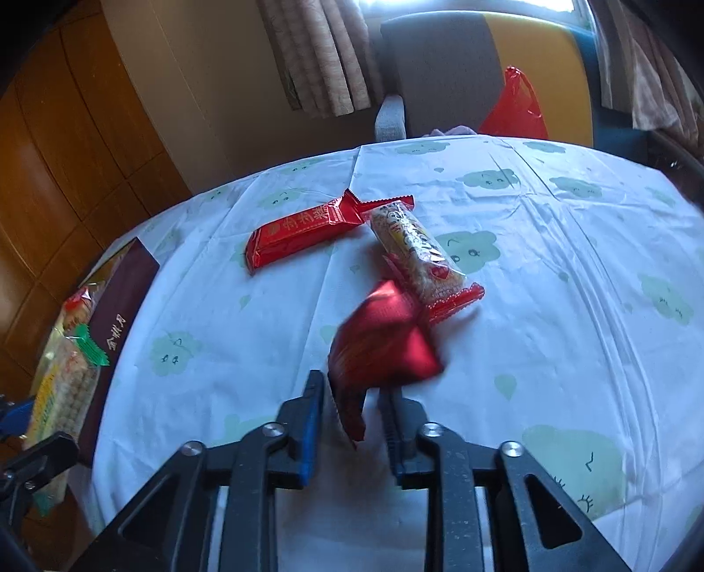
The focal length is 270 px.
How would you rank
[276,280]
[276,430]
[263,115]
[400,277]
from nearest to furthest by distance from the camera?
[276,430]
[400,277]
[276,280]
[263,115]

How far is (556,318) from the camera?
0.120m

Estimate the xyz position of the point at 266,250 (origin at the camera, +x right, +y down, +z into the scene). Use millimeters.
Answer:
(-70, -48, 217)

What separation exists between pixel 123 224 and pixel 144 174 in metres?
0.355

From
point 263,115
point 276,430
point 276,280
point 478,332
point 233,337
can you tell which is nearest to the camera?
point 276,430

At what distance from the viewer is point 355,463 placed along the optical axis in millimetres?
106

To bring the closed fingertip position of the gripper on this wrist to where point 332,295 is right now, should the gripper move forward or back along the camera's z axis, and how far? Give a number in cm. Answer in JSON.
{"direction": "forward", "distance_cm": 4.8}

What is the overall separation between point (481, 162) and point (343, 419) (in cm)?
29.3

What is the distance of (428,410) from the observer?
0.113 m

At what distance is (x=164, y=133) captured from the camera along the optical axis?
116.6cm

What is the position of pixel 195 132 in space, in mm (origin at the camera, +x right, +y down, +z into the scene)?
(-926, -1043, 1171)

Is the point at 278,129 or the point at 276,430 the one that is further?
the point at 278,129

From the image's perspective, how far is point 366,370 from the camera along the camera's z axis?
100mm

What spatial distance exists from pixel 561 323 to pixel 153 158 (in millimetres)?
1974

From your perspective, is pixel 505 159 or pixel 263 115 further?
pixel 263 115

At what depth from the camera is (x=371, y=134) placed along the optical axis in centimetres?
108.4

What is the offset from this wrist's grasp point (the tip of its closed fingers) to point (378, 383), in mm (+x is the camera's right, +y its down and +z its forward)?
(9, -8, -29)

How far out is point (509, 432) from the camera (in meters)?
0.094

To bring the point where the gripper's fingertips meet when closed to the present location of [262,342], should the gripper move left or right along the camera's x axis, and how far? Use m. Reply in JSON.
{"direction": "left", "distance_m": 0.058}

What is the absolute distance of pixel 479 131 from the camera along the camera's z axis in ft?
1.697

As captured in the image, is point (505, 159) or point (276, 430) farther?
point (505, 159)

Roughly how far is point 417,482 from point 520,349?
3.54 inches

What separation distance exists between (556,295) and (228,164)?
1.710m

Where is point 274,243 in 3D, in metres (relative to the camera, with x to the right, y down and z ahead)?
(-0.063, -0.053, 0.216)

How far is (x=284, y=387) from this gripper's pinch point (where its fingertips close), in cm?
4.0

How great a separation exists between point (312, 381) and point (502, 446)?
3.19 inches

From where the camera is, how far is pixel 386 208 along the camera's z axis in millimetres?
183
